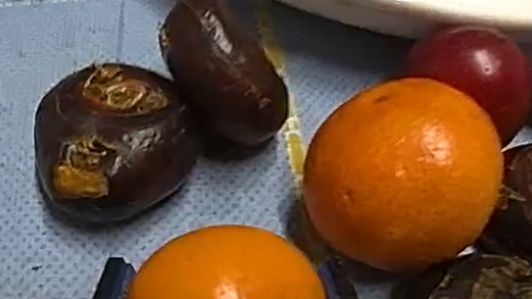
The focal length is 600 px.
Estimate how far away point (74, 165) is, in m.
0.134
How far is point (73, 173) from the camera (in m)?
0.134
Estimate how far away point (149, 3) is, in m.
0.207
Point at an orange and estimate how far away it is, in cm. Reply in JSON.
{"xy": [403, 174], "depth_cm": 11.9}
